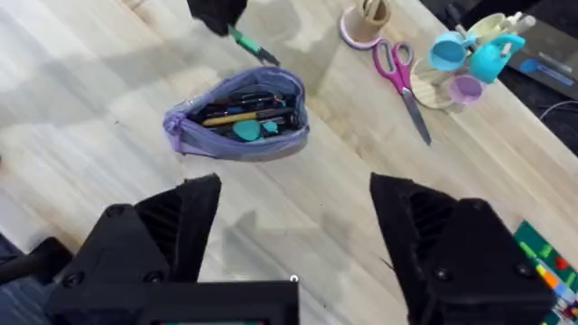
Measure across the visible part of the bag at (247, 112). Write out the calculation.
True size ~ 20.8 cm
Edges: (164, 122), (305, 106)
Size in the image = sqrt((305 - 164)**2 + (122 - 106)**2) = 142 px
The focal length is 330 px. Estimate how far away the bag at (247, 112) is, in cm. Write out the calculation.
Distance = focal length * true size / size in the image = 330 * 20.8 / 142 = 48.3 cm
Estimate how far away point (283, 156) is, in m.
0.550
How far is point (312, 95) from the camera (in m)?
0.574
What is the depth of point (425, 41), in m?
0.631
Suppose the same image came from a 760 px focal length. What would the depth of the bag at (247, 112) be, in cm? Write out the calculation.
Distance = focal length * true size / size in the image = 760 * 20.8 / 142 = 111.3 cm
